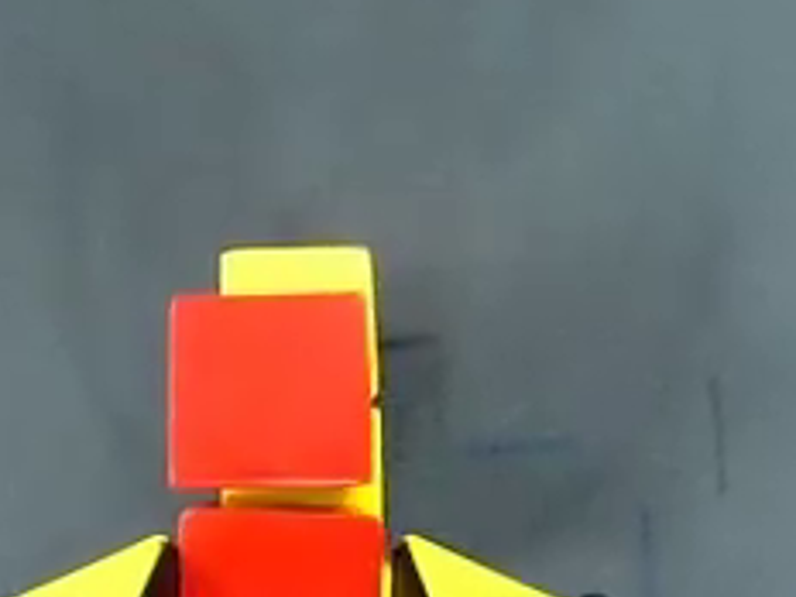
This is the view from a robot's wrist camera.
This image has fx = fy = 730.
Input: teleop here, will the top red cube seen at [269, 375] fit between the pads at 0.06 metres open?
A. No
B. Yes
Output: B.
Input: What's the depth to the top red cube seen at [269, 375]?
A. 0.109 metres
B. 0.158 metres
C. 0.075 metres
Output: A.
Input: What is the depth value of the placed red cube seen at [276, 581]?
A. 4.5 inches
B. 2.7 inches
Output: A.
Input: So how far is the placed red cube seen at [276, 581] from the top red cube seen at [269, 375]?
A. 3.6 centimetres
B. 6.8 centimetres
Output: A.
